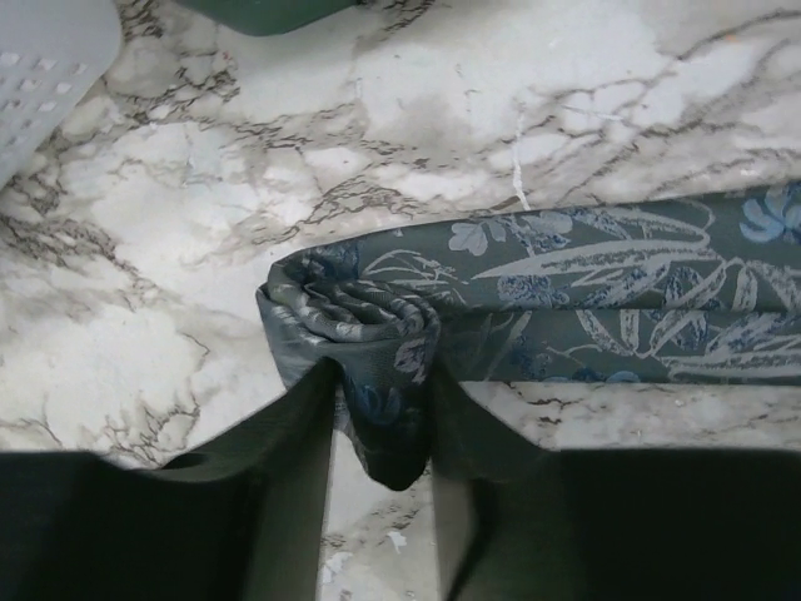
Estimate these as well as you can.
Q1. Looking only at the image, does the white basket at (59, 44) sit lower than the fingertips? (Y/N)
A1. N.

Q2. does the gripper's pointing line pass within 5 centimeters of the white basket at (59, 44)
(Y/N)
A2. N

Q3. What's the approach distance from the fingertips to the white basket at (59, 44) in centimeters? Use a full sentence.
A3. Along where the gripper points, the separation between its tips and the white basket at (59, 44) is 11.3 centimeters.

